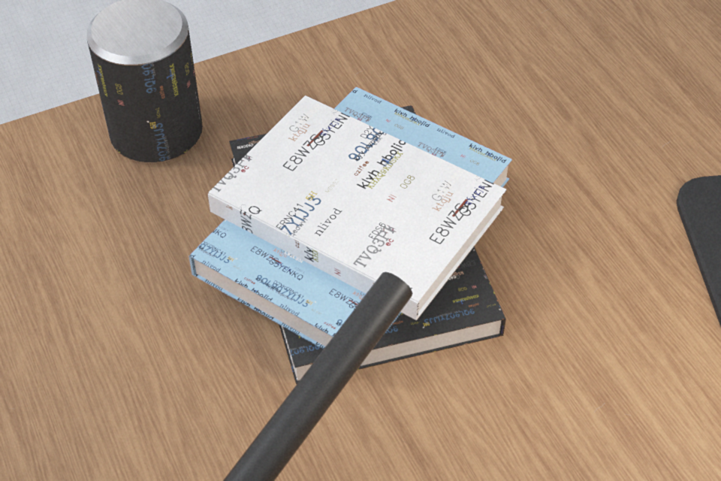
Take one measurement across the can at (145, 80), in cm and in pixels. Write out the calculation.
True size: about 7.2 cm
Opposite edges: (98, 87), (195, 73)
Size in the image = sqrt((195 - 98)^2 + (87 - 73)^2) = 98 px
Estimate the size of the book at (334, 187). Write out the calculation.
True size: about 17.3 cm
Opposite edges: (254, 145), (465, 256)
Size in the image = sqrt((465 - 254)^2 + (256 - 145)^2) = 238 px
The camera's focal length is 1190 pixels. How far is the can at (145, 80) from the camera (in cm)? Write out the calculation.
Distance = focal length * true size / size in the image = 1190 * 7.2 / 98 = 87.4 cm
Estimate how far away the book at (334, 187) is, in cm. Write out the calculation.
Distance = focal length * true size / size in the image = 1190 * 17.3 / 238 = 86.5 cm
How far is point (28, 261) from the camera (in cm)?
86.6
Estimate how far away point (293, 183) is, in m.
0.831
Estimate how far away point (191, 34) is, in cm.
211.3
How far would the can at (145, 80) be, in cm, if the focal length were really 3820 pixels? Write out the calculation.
Distance = focal length * true size / size in the image = 3820 * 7.2 / 98 = 280.7 cm
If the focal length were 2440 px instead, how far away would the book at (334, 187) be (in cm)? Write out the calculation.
Distance = focal length * true size / size in the image = 2440 * 17.3 / 238 = 177.4 cm
